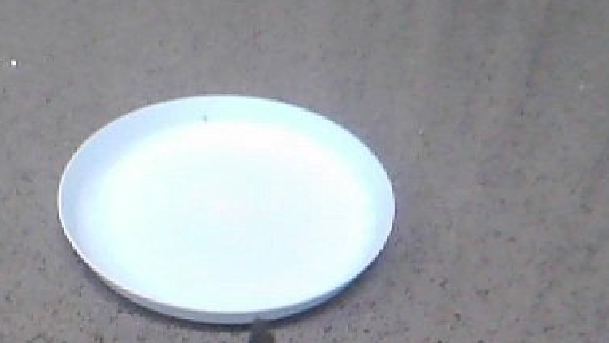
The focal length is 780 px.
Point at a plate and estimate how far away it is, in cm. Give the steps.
Position in the image: (225, 206)
Edges: (58, 209), (396, 209)
Apparent size = 396 - 58 = 338 px
Actual size ~ 17.9 cm
Distance = focal length * actual size / apparent size = 780 * 17.9 / 338 = 41.3 cm
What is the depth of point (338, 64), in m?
0.563
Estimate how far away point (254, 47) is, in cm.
57.6
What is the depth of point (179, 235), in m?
0.426
